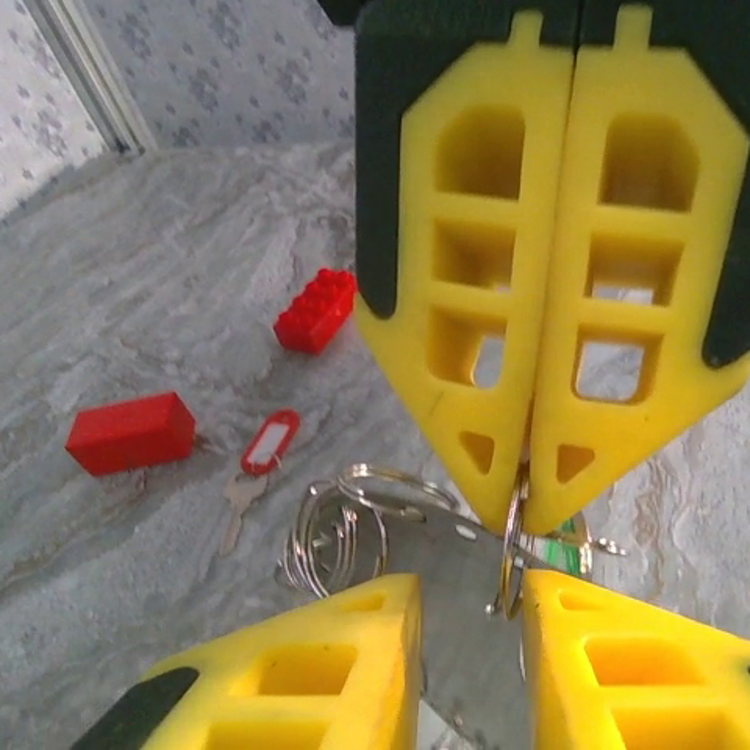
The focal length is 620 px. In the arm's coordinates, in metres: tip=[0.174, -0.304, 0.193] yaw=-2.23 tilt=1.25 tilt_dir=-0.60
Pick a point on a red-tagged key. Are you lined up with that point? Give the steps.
Red-tagged key: pixel (266, 452)
Where the gripper would land if lowered vertically: below the picture
Error right in the picture ≈ -0.144 m
Error up in the picture ≈ 0.178 m
Picture right, in the arm's axes = (cos(yaw), sin(yaw)) = (cos(-2.23), sin(-2.23)) = (-0.612, -0.790)
Picture up, in the arm's axes = (-sin(yaw), cos(yaw)) = (0.790, -0.612)
Move = error right · picture right + error up · picture up = -0.144 · (-0.612, -0.790) + 0.178 · (0.790, -0.612) = (0.229, 0.005) m
Goal = tip + move = (0.174, -0.304) + (0.229, 0.005) = (0.403, -0.299) m
Length of the move = √(0.229² + 0.005²) = 0.229 m
Lined up (within 0.02 m)? 0.229 ≥ 0.02, so no
